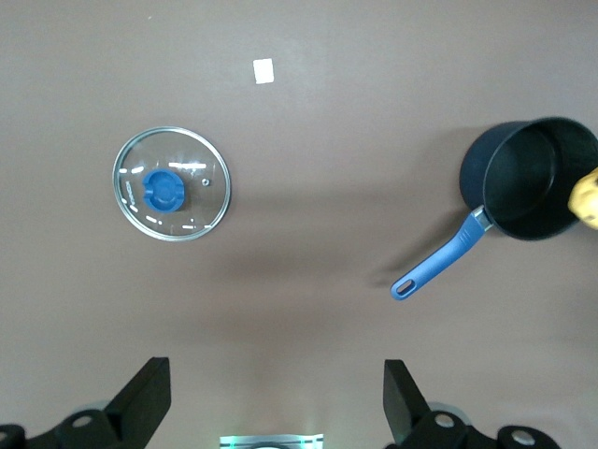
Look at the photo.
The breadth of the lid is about 170 millimetres.
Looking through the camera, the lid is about 491 millimetres away.
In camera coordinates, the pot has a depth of 566 millimetres.
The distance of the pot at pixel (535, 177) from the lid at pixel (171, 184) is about 552 millimetres.
